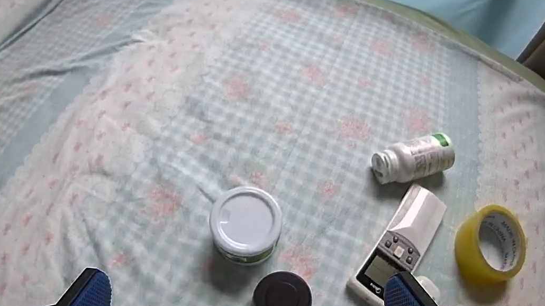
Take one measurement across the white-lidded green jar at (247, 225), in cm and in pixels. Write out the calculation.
Actual size ≈ 6.7 cm
Edges: (209, 225), (281, 225)
Apparent size = 281 − 209 = 72 px
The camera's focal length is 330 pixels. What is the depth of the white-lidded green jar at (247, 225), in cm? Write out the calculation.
Distance = focal length × actual size / apparent size = 330 × 6.7 / 72 = 30.7 cm
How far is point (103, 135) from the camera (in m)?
0.411
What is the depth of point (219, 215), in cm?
30.8
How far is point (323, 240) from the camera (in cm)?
34.6
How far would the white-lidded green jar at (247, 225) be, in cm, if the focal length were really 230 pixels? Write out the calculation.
Distance = focal length × actual size / apparent size = 230 × 6.7 / 72 = 21.4 cm
